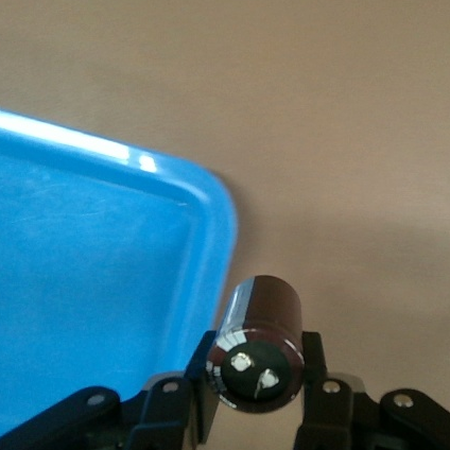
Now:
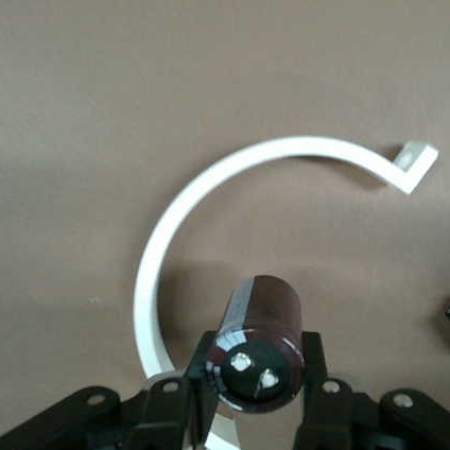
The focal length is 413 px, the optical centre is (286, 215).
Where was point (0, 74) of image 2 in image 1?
[415, 204]
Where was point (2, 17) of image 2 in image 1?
[421, 167]
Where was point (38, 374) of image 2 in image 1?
hidden
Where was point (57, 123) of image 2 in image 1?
[445, 237]
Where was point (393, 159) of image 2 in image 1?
out of view
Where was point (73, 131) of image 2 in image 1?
out of view
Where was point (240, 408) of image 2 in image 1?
moved
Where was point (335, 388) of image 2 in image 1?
on the gripper
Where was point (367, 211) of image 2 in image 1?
out of view
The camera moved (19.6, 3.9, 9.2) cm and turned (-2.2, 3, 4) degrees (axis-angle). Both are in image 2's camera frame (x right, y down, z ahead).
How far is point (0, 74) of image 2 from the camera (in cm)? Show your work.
Match in image 1: (415, 204)
Lens distortion: small
Without the rotation = (415, 204) rotated by (2.2, -3, -4) degrees = (390, 180)
Parallax in x = 390 − 0 = 390 px
Pixels from centre = 390 − 286 = 104 px
Depth = (focal length × move right − pixels from centre × move ahead) / parallax = (413 × 19.6 − 104 × 9.2) / 390 = (8094.8 − 956.8) / 390 = 7138 / 390 = 18.3 cm
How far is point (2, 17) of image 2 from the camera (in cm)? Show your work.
Match in image 1: (421, 167)
Lens distortion: small
Without the rotation = (421, 167) rotated by (2.2, -3, -4) degrees = (394, 143)
Parallax in x = 394 − 2 = 392 px
Pixels from centre = 394 − 286 = 108 px
Depth = (focal length × move right − pixels from centre × move ahead) / parallax = (413 × 19.6 − 108 × 9.2) / 392 = (8094.8 − 993.6) / 392 = 7101.2 / 392 = 18.1 cm
